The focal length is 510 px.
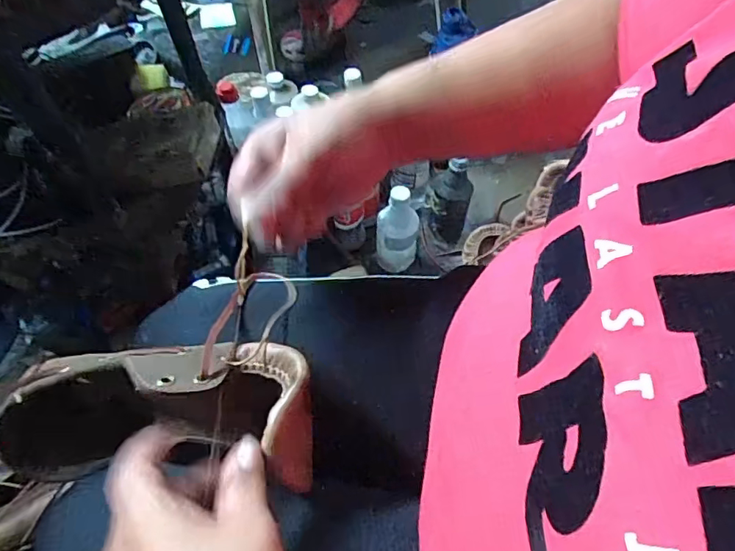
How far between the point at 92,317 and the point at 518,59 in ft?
2.305

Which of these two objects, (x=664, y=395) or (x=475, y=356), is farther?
(x=475, y=356)

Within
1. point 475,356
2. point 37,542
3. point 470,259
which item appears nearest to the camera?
point 475,356

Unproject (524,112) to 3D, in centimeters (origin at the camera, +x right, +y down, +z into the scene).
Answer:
(10.6, -11.0, 33.7)

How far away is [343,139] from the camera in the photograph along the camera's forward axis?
320 millimetres

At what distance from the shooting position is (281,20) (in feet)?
4.270

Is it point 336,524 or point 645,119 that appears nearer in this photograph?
point 645,119

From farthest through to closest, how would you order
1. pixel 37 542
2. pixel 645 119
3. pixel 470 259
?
pixel 470 259 → pixel 37 542 → pixel 645 119

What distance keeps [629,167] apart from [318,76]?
45.05 inches

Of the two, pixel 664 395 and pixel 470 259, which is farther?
pixel 470 259

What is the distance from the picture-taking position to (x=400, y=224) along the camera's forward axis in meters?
0.824

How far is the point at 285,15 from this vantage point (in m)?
1.299

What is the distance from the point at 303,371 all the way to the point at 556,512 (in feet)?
0.573

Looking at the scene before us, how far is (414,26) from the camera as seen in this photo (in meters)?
1.290

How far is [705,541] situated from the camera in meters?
0.108

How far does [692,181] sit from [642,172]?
1.8cm

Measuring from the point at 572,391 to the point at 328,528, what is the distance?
7.58 inches

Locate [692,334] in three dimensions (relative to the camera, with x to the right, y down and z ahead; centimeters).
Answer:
(9.2, 1.7, 13.7)

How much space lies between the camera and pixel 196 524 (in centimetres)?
22.6

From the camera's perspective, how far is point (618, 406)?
0.461 ft

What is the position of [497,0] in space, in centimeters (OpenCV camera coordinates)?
(37.1, -78.6, 142.5)

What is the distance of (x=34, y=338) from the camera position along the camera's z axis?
790 millimetres

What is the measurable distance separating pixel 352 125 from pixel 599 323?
0.216 metres
